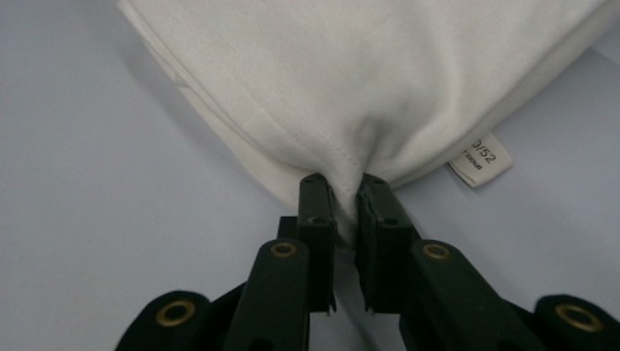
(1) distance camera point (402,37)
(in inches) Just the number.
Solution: 3.5
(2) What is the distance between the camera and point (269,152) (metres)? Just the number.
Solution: 0.089
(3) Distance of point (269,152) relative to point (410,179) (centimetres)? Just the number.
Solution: 4.5
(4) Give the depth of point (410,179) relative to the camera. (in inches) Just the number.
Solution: 4.0
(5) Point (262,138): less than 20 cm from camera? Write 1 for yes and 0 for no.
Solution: 1
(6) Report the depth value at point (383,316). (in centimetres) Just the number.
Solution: 9.7
